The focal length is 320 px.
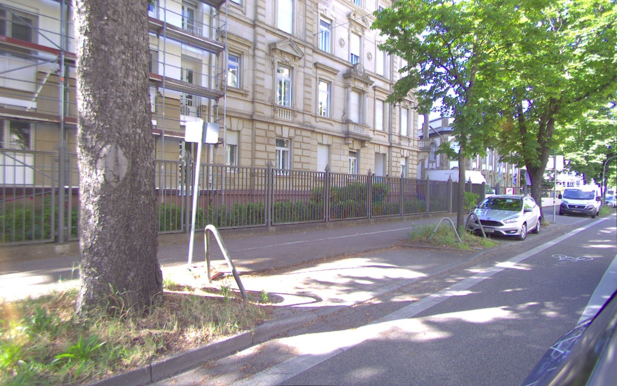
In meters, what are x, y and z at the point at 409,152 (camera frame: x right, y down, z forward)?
(8.63, -2.88, 26.07)

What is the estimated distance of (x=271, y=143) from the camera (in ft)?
55.0

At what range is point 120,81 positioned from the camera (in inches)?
118

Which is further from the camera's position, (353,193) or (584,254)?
(353,193)

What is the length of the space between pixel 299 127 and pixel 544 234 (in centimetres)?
1223

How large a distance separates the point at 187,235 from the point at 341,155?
46.9 ft

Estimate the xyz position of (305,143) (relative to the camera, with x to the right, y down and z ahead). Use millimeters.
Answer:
(45, -2521, 18349)

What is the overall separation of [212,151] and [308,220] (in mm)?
6455

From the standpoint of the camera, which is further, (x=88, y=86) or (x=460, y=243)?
(x=460, y=243)

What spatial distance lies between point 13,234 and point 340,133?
1676 cm

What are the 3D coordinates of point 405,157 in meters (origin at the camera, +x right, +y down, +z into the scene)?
(8.32, -2.55, 26.19)

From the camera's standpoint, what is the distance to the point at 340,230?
1061 cm

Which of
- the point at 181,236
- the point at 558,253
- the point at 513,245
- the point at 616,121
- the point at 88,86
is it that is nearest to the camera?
the point at 88,86

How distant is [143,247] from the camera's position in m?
6.99

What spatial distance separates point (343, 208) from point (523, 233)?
241 inches

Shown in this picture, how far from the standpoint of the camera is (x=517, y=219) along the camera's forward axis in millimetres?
10740

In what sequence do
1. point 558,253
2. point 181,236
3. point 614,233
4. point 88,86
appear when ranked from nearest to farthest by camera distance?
point 88,86
point 181,236
point 558,253
point 614,233

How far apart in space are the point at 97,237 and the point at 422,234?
854 centimetres

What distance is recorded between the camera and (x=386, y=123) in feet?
79.1

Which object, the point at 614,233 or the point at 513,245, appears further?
the point at 614,233

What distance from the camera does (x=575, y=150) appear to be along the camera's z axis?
2697 centimetres

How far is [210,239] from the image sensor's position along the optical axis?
8.29 m

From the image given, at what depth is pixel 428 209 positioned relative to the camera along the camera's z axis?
16580mm
